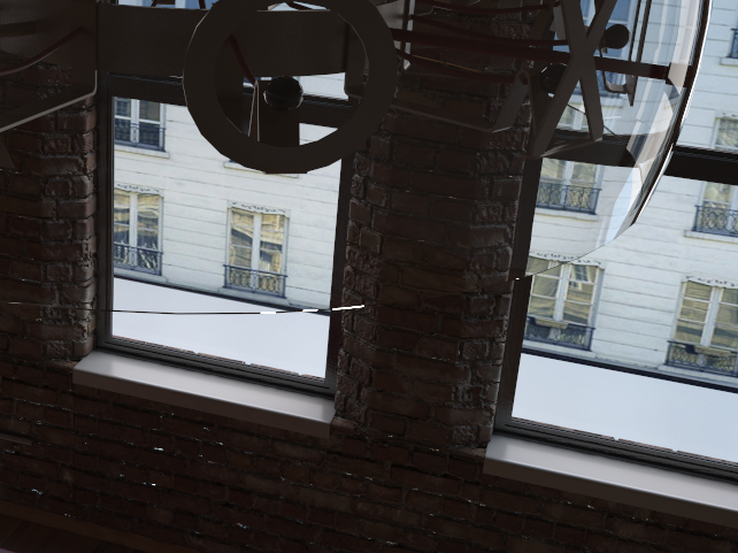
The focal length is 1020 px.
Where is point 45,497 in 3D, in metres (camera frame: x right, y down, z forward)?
(-1.23, 0.84, 3.88)

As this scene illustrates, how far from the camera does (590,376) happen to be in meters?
3.39

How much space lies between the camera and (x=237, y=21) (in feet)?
1.47

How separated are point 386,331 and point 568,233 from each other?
269cm

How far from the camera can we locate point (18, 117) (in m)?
0.46

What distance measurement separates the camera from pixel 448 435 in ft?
11.2

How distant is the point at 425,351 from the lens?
3.29 metres

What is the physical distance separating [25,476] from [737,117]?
280cm

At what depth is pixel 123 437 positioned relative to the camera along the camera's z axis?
12.2 feet

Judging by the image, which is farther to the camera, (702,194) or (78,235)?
(702,194)

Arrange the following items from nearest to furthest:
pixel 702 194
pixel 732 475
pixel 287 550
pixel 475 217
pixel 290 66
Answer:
pixel 290 66 < pixel 475 217 < pixel 702 194 < pixel 732 475 < pixel 287 550

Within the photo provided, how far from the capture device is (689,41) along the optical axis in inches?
25.0

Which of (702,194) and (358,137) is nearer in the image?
(358,137)

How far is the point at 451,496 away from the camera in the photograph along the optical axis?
11.4 feet

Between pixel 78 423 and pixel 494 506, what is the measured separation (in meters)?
1.50

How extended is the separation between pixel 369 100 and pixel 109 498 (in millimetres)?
3582

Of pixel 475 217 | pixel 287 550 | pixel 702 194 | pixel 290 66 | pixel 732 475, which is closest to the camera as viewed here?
pixel 290 66

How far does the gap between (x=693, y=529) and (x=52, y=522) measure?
2.28m

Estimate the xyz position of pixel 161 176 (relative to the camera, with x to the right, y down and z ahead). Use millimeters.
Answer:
(-98, -47, 474)

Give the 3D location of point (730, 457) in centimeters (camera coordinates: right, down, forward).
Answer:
(114, 56, 339)

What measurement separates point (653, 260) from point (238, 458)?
1.55 m

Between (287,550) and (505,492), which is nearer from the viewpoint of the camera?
(505,492)

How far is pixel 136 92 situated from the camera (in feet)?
1.49
